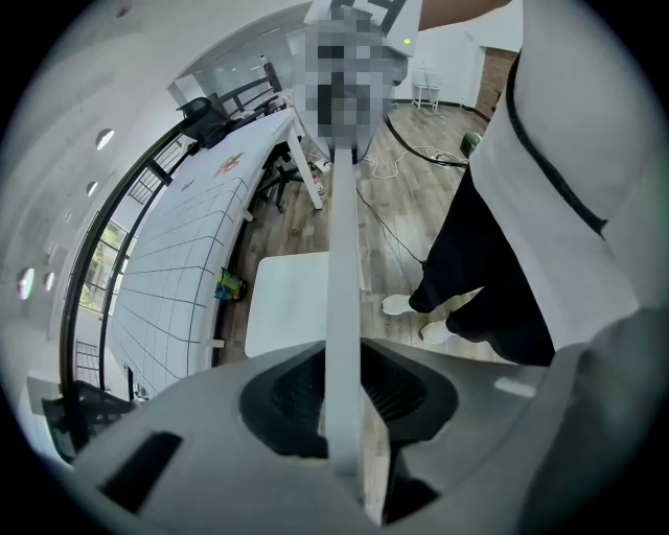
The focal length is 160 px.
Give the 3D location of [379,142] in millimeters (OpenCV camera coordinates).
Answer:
(477, -1453, 1566)

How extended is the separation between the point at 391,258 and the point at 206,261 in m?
0.95

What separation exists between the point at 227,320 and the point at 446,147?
2775 millimetres

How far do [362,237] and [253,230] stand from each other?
3.263ft

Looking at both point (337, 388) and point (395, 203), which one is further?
point (395, 203)

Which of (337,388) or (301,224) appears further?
(301,224)

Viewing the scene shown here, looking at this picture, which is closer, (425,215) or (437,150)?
(425,215)

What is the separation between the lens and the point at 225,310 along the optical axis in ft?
3.49

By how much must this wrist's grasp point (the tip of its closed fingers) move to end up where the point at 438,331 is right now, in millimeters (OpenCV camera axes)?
(525, 308, 623)

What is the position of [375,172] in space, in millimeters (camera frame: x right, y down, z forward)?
(340, -867, 1342)

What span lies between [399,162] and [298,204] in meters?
1.08

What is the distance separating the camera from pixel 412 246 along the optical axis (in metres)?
0.99

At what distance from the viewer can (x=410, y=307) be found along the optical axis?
2.697 ft

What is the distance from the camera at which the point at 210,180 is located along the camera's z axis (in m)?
0.40

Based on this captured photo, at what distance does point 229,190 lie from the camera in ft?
1.09

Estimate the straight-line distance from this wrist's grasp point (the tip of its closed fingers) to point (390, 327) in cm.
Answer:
83.8

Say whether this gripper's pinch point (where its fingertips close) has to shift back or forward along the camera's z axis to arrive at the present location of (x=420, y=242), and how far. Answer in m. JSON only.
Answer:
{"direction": "forward", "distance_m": 0.881}

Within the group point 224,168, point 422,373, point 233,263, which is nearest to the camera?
point 422,373

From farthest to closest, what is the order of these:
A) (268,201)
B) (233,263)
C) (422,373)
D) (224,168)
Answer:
(268,201) > (233,263) > (224,168) > (422,373)

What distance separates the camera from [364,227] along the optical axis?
3.690ft

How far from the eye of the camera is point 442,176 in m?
1.20

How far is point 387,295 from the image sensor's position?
914mm

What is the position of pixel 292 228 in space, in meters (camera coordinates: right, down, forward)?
(-0.389, -0.301, 1.247)

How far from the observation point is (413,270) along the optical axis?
93.4 cm

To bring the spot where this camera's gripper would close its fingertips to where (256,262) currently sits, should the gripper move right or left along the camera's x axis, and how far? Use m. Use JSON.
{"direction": "left", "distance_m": 0.676}

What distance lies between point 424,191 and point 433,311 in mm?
960

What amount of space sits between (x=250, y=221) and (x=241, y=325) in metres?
0.96
